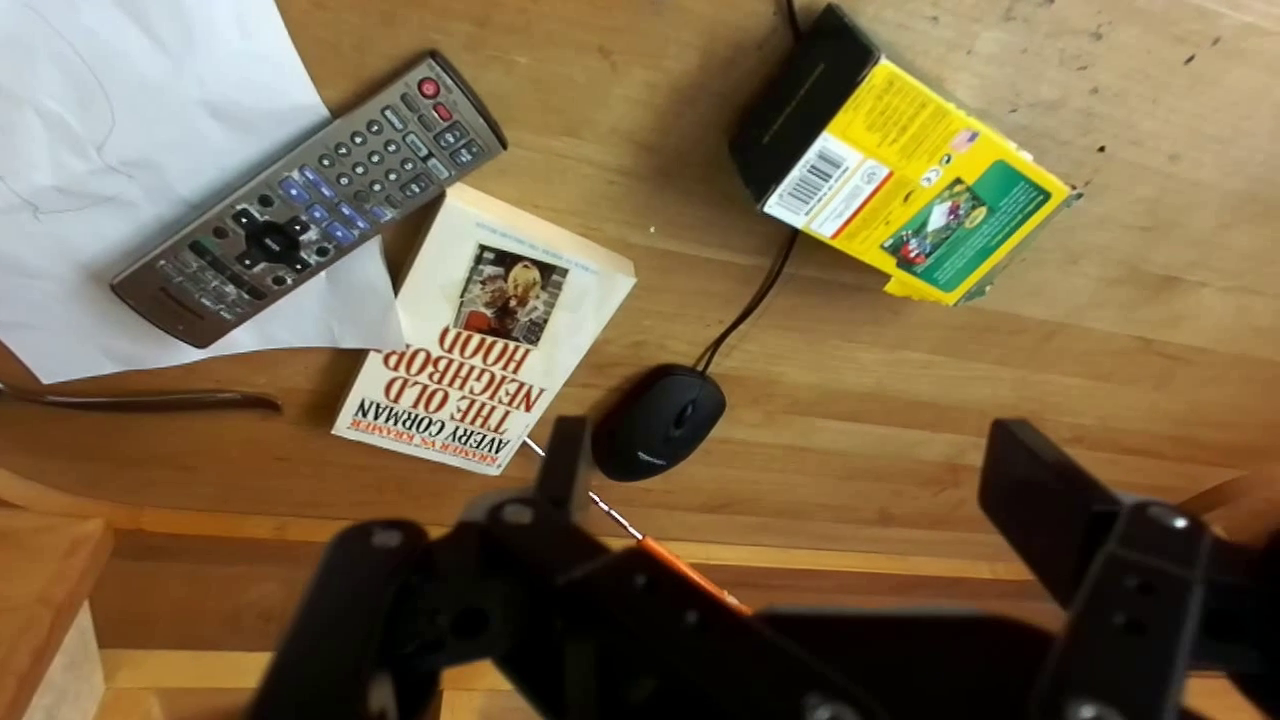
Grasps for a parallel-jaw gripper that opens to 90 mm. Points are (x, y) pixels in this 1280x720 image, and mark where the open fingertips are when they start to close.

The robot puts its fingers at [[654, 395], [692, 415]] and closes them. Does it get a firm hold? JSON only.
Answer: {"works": false, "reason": "too_narrow"}

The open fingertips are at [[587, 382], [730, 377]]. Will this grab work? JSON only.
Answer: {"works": false, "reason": "slips"}

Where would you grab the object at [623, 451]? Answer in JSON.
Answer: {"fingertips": [[591, 426], [729, 413]]}

